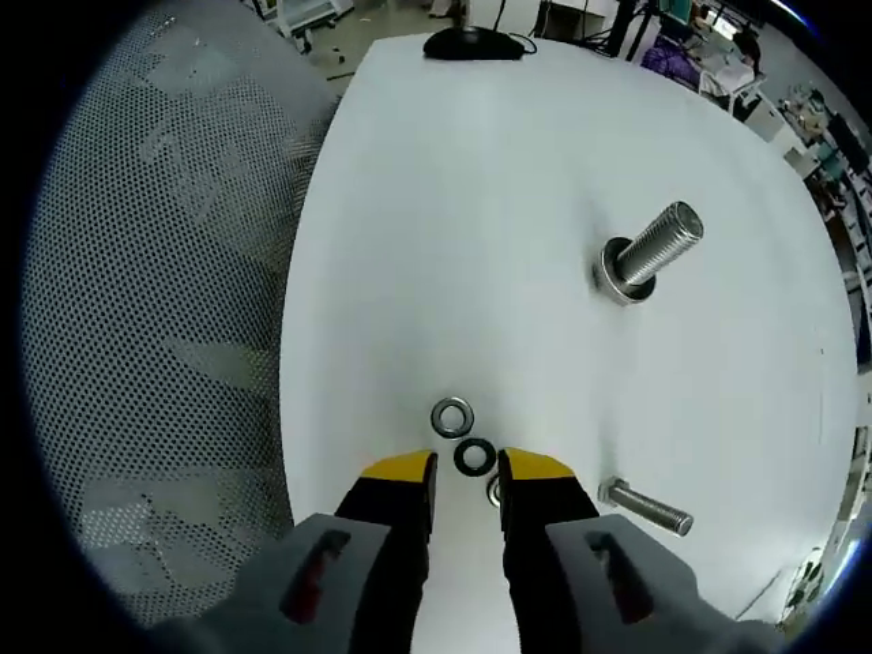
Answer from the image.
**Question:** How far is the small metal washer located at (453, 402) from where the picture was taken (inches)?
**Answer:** About 5.2 in.

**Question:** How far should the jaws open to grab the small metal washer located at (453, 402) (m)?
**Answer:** It's about 0.020 m across.

